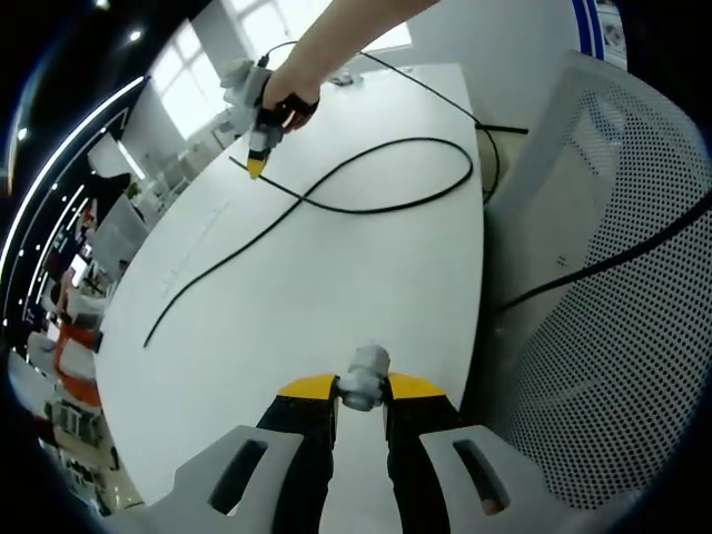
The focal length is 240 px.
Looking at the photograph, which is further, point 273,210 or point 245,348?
point 273,210

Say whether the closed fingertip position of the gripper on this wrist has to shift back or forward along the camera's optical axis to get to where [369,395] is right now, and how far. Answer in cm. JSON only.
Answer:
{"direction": "back", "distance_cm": 2.0}

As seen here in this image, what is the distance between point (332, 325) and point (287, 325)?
5.6cm

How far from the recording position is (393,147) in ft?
1.40

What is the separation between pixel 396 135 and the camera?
0.46 metres

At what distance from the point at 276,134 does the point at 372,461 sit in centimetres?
40.3

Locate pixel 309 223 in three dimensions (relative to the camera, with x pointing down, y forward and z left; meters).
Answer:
(-0.070, 0.354, 0.075)

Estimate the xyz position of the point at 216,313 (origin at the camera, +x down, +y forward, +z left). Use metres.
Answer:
(0.067, 0.305, 0.215)

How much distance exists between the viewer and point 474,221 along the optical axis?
26.4 centimetres

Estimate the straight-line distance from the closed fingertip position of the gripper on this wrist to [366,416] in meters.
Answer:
0.10

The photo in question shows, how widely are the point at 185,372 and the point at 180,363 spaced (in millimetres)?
23

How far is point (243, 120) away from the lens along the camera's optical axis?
111.7 centimetres

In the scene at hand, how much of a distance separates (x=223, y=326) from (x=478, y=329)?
321 mm

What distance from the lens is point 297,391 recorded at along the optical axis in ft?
0.27

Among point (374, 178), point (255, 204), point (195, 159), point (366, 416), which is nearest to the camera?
point (366, 416)

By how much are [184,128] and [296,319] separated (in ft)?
13.94

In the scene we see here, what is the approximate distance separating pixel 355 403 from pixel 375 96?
0.98m

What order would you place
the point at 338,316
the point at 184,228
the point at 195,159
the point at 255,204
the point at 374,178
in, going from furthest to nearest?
the point at 195,159 → the point at 184,228 → the point at 255,204 → the point at 374,178 → the point at 338,316

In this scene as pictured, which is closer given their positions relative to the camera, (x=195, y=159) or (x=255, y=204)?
(x=255, y=204)

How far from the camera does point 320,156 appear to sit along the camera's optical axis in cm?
49.5

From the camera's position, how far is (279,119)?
272mm

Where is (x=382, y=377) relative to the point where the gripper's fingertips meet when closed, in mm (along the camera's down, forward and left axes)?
(-7, -12, -8)

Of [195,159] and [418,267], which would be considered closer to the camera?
[418,267]

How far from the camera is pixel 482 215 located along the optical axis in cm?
26.7

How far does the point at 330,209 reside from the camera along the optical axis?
35.6 centimetres

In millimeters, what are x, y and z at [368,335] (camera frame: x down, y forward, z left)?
(65, 224, -10)

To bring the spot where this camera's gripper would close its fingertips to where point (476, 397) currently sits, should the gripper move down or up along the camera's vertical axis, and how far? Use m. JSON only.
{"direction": "down", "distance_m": 0.060}
